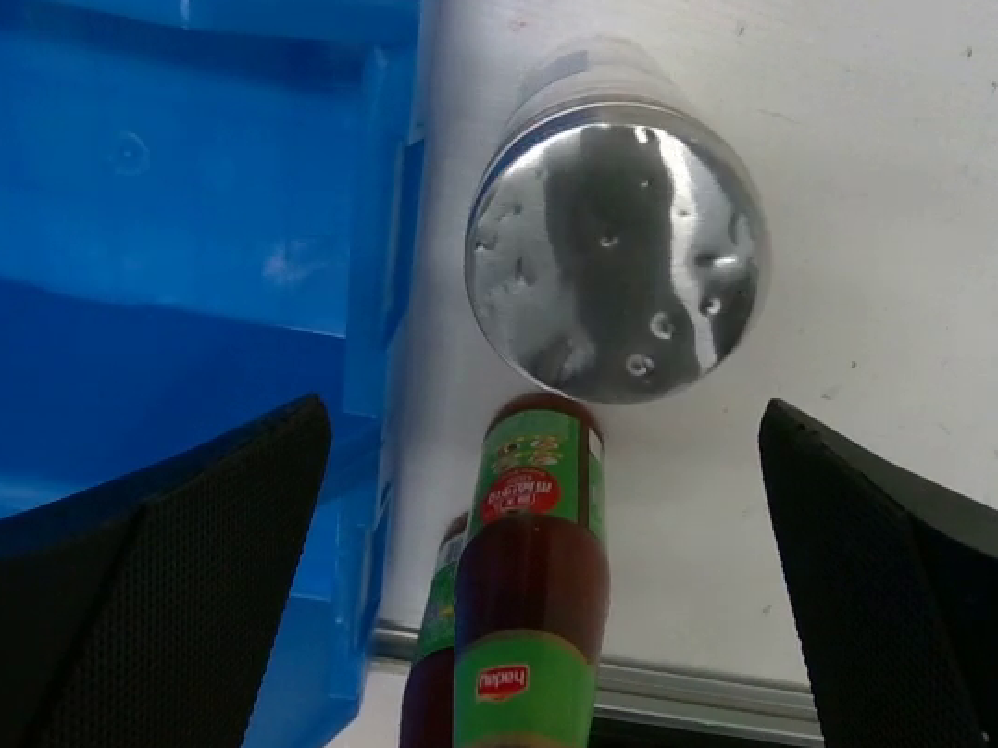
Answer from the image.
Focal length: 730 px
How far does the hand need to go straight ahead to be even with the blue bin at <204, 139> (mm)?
143 mm
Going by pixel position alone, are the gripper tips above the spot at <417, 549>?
yes
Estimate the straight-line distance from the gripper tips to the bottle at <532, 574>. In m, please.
0.095 m
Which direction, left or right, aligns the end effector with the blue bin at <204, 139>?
left
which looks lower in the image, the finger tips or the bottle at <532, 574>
the bottle at <532, 574>
